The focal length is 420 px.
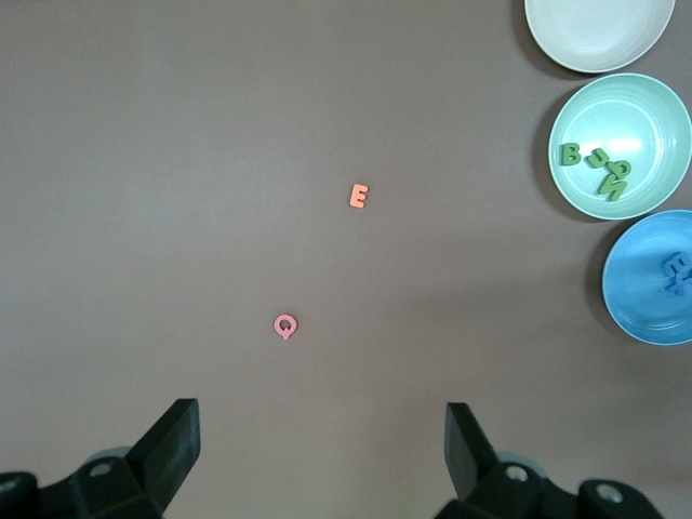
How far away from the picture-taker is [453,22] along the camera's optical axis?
58.0 centimetres

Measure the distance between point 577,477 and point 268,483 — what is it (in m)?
0.499

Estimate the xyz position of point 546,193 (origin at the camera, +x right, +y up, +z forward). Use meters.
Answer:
(0.288, 0.104, 0.609)

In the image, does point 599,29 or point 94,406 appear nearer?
point 599,29

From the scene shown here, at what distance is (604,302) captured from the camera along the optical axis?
2.063 feet

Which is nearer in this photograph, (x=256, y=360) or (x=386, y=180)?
(x=386, y=180)

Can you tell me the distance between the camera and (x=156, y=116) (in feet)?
1.977

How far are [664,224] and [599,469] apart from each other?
0.396 m

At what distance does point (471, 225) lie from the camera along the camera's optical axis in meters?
0.617

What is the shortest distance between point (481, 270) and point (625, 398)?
308mm

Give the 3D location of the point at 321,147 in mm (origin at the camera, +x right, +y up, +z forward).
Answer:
(-40, 169, 605)

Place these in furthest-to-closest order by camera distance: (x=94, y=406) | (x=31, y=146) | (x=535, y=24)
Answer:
(x=94, y=406) > (x=31, y=146) > (x=535, y=24)

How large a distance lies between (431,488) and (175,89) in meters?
0.727

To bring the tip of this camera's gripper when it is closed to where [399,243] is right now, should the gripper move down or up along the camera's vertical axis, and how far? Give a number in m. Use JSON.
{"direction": "up", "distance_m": 0.093}

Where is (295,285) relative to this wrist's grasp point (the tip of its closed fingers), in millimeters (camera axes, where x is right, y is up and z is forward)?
(-71, 30, 468)

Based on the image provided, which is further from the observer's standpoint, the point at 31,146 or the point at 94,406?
the point at 94,406

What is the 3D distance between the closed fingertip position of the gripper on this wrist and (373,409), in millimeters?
521

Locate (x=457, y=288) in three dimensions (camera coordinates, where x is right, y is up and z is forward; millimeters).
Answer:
(163, -36, 629)

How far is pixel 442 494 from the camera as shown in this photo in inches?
26.55

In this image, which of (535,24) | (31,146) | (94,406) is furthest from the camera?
(94,406)

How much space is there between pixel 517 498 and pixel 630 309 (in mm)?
650

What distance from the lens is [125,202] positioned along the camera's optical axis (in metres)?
0.620

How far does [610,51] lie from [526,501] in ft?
2.224

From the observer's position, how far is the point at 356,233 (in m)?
0.620

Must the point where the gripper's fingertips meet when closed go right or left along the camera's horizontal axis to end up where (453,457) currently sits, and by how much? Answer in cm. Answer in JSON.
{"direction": "right", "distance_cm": 4.5}

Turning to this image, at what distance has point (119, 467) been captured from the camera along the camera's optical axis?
106mm

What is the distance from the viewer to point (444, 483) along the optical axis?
0.672 metres
